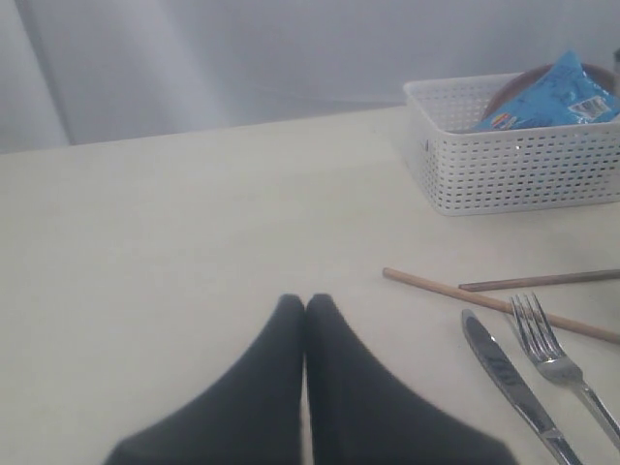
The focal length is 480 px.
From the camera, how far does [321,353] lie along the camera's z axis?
0.091m

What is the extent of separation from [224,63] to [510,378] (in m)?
0.550

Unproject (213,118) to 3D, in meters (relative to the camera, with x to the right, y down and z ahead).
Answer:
(-0.143, -0.140, 0.723)

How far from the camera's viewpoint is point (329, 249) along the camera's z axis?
0.436m

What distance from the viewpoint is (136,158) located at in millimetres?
613

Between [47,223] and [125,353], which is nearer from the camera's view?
[125,353]

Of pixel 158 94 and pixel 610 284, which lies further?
pixel 158 94

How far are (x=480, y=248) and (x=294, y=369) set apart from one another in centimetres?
37.7

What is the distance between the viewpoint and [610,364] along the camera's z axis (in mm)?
324

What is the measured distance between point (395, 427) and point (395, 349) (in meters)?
0.295

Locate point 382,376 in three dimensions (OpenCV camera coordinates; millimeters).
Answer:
(12, 27, 80)

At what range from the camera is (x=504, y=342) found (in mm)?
342

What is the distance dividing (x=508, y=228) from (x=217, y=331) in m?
0.281

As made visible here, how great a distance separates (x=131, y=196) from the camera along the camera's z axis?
53.8cm

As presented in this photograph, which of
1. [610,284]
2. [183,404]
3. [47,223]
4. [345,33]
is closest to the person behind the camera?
[183,404]

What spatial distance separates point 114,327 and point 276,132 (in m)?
0.362

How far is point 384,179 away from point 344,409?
478 millimetres

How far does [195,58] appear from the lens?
0.673 metres

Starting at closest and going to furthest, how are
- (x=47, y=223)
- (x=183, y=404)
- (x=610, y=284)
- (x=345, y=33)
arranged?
1. (x=183, y=404)
2. (x=610, y=284)
3. (x=47, y=223)
4. (x=345, y=33)

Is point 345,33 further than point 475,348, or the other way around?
point 345,33

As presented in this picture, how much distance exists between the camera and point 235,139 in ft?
2.116

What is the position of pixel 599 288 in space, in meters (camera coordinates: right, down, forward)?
(0.231, 0.061, 0.382)

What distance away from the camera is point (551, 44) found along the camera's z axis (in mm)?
720
